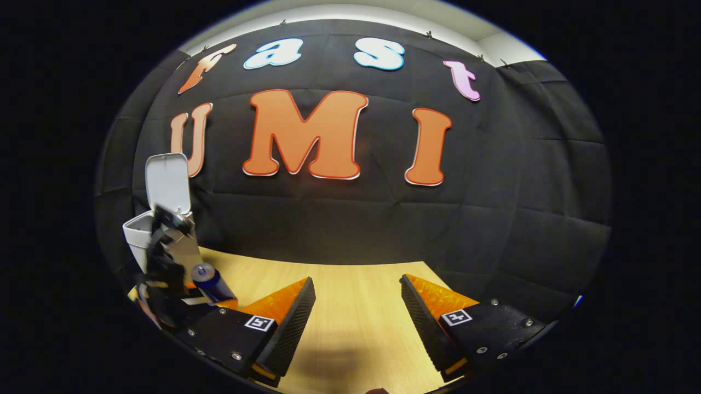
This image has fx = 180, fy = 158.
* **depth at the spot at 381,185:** 533 mm
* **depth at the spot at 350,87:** 447 mm
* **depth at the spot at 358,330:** 318 mm
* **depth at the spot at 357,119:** 472 mm
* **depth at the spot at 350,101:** 454 mm
